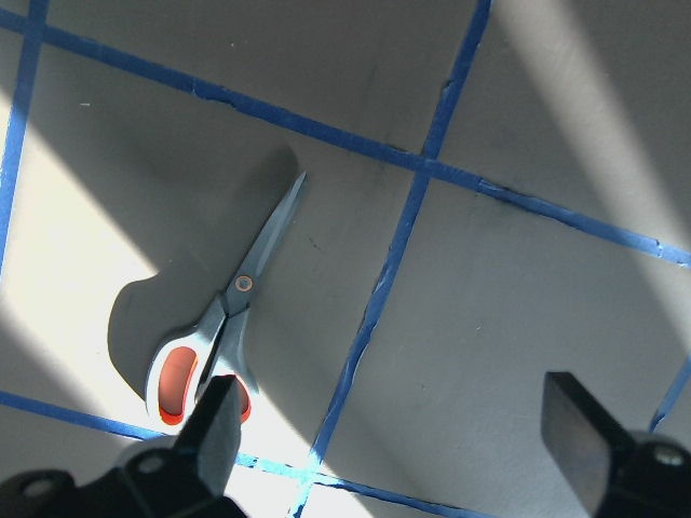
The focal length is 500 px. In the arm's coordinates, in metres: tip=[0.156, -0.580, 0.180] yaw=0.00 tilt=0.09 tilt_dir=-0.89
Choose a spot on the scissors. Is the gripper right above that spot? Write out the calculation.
Scissors: at (205, 351)
Going straight down, the gripper lands at: (363, 246)
Offset right in the picture ≈ -0.102 m
Offset up in the picture ≈ -0.064 m
Picture right, in the arm's axes = (cos(yaw), sin(yaw)) = (cos(0.00), sin(0.00)) = (1.000, 0.000)
Picture up, in the arm's axes = (-sin(yaw), cos(yaw)) = (0.000, 1.000)
Move = offset right × picture right + offset up × picture up = -0.102 × (1.000, 0.000) + (-0.064) × (0.000, 1.000) = (-0.102, -0.064) m
Goal = tip + move = (0.156, -0.580) + (-0.102, -0.064) = (0.054, -0.644) m
Length of the move = √((-0.102)² + (-0.064)²) = 0.120 m
Lined up (within 0.02 m)? 0.120 ≥ 0.02, so no
